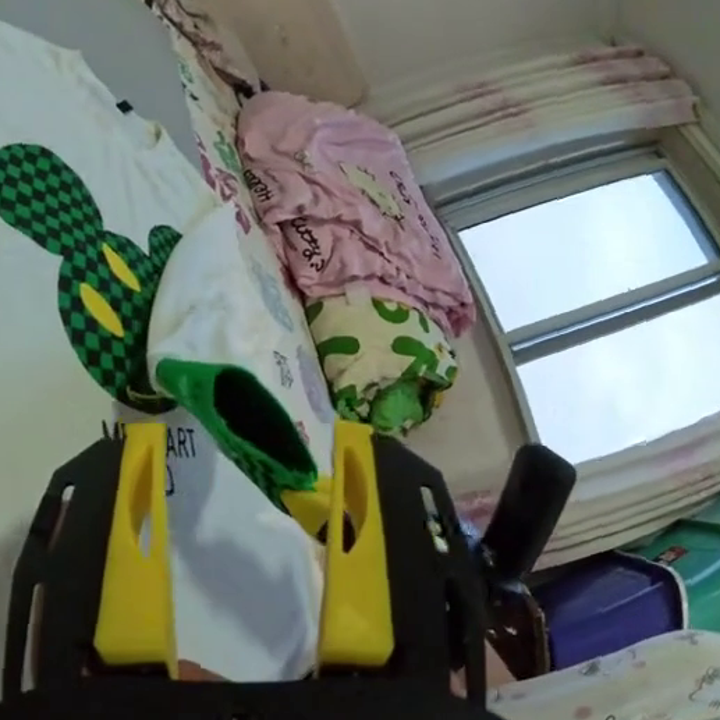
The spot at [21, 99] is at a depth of 26.1 centimetres.
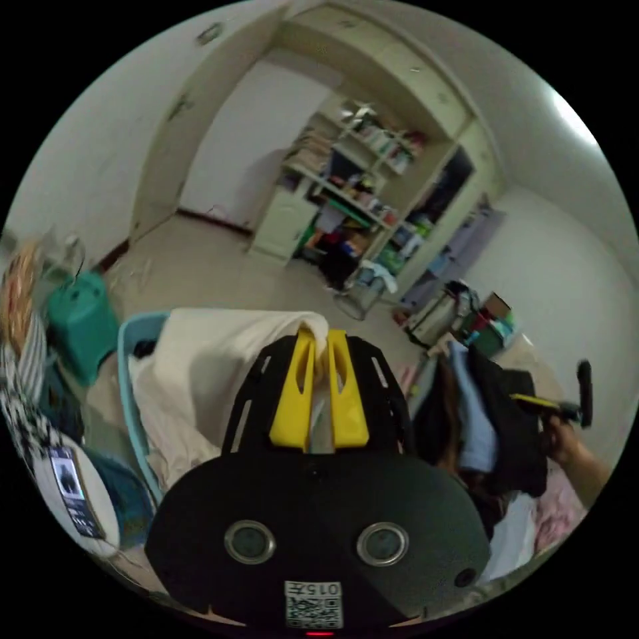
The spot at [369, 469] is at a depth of 4.6 centimetres.
